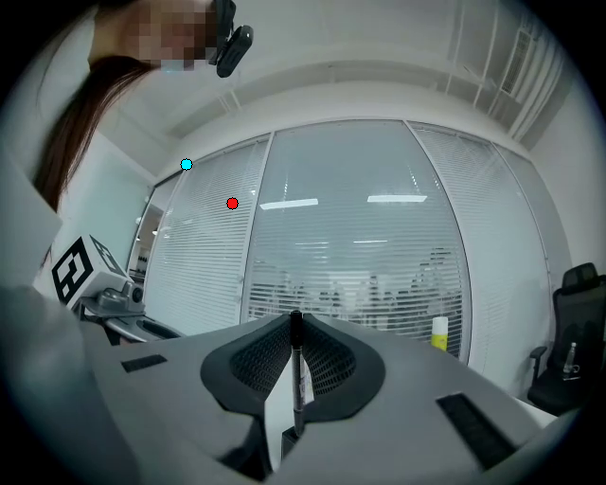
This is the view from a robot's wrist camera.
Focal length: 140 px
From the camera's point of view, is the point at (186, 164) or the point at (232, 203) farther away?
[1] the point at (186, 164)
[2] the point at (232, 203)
1
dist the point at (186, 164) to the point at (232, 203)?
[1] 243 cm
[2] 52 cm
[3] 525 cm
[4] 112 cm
4
